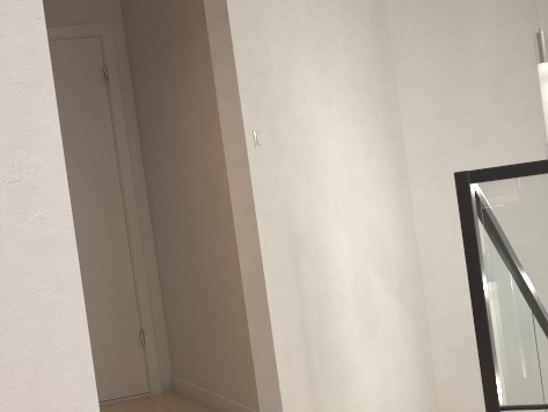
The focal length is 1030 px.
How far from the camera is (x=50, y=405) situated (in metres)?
1.15

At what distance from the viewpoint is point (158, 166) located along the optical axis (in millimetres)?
5554

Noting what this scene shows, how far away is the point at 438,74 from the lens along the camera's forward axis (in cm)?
657

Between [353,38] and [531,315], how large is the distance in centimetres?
251

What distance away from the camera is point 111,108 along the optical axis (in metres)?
5.83

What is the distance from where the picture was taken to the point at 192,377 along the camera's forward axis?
5.44 metres

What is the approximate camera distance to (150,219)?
5874 mm

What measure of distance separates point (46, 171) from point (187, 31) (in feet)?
12.0

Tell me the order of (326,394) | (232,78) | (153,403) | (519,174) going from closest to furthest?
(519,174), (232,78), (326,394), (153,403)

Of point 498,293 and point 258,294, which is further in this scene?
point 258,294

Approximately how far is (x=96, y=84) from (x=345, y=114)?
142 centimetres

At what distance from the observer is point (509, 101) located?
6.74 metres

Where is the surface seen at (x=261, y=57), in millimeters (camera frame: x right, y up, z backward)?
(-59, 670, -4659)

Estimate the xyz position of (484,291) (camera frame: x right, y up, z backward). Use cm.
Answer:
(78, -32, -383)

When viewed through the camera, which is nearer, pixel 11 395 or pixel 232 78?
pixel 11 395

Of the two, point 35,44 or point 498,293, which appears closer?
point 35,44

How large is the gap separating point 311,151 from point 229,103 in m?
0.75

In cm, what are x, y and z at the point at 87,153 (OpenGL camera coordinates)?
(-105, 29, -576)

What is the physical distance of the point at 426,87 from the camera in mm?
6536

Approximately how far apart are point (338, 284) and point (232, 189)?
3.29 feet

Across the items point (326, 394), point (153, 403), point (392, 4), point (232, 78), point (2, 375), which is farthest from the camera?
point (392, 4)

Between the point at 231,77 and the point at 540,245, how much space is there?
1.50 m

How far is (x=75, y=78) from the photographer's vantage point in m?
5.76
